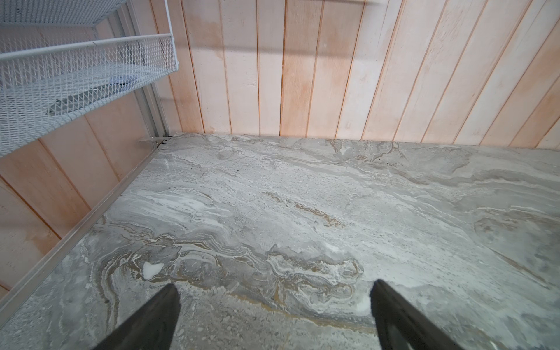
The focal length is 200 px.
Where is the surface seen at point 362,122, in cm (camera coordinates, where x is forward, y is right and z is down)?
(46.4, 20.7, -12.7)

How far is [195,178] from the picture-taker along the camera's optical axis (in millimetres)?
328

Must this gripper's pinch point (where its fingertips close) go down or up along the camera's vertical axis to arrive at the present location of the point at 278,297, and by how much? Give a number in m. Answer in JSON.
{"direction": "down", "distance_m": 0.057}

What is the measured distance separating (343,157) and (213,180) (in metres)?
0.25

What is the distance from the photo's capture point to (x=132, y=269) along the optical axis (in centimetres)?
21.1

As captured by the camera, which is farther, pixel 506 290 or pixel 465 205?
pixel 465 205

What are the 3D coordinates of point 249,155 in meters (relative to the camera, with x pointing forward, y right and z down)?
(0.384, -0.049, -0.044)

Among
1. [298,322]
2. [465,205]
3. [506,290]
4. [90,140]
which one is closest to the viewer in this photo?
[298,322]

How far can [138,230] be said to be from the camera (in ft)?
0.81

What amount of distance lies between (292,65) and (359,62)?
5.32 inches

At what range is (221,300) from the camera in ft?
0.62

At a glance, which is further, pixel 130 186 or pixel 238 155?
pixel 238 155

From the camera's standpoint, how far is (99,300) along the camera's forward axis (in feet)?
0.62

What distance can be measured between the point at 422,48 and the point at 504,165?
0.878 feet

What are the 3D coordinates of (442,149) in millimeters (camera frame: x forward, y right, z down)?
(421, 360, -61)

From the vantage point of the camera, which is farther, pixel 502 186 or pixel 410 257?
pixel 502 186

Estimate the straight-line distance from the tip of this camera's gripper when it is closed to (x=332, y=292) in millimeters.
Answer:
132

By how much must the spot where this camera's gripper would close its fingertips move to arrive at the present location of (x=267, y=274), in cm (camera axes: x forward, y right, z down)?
(11.6, -0.7, 4.4)

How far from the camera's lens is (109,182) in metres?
0.36

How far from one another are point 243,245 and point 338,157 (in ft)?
0.83

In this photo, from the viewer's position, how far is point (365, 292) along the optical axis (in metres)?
0.20

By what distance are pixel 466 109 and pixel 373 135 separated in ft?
0.65

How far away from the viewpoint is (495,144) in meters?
0.48

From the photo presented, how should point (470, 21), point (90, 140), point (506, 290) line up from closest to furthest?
point (506, 290), point (90, 140), point (470, 21)

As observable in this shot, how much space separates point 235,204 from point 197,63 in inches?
12.02

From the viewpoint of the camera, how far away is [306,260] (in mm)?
223

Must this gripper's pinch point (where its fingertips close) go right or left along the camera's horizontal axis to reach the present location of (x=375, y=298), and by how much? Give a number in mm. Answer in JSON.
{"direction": "right", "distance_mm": 47}
